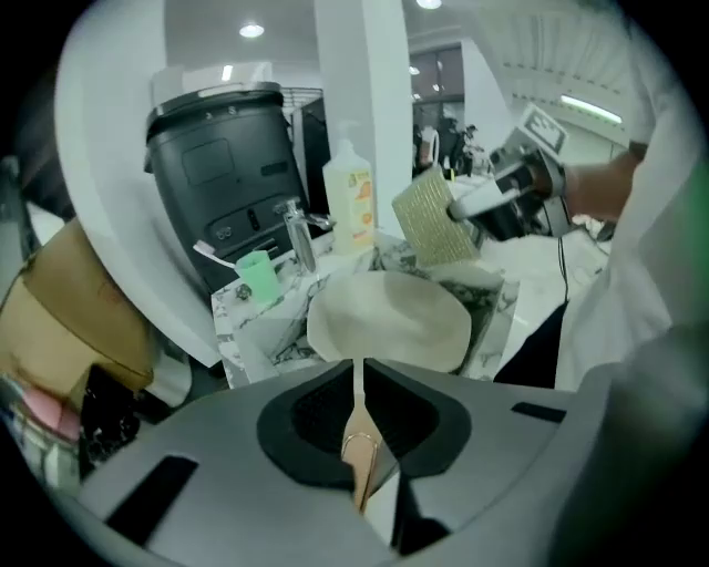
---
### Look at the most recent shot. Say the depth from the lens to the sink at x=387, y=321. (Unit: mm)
403 millimeters from the camera.

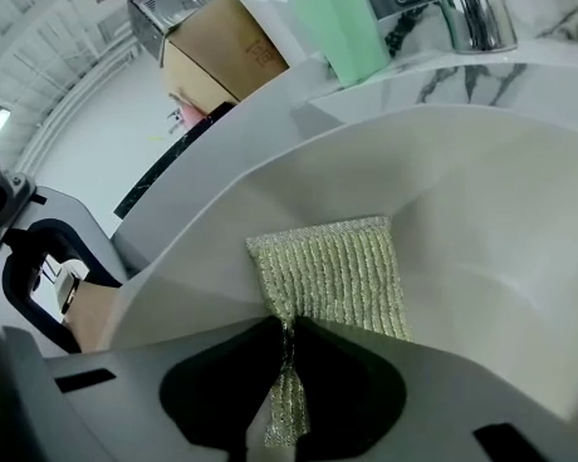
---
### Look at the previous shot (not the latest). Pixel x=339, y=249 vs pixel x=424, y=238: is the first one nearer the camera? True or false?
False

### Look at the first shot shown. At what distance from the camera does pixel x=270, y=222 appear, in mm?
624 millimeters or so.

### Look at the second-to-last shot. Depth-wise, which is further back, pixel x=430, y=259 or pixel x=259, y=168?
Farther: pixel x=259, y=168

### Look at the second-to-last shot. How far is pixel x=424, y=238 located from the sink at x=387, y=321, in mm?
Best guess: 249 millimeters.

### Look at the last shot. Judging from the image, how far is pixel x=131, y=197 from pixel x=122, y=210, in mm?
Roughly 47 millimeters.

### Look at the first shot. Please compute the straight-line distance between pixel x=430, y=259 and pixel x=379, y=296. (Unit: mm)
~234 millimeters

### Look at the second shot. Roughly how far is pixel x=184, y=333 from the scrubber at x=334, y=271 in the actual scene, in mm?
Somewhere around 103 millimeters.

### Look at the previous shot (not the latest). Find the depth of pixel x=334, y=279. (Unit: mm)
I'd say 404 millimeters.

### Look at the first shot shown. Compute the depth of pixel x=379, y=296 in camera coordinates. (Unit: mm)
Looks like 438 millimeters.

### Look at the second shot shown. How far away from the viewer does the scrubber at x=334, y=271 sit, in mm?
Roughly 108 millimeters.

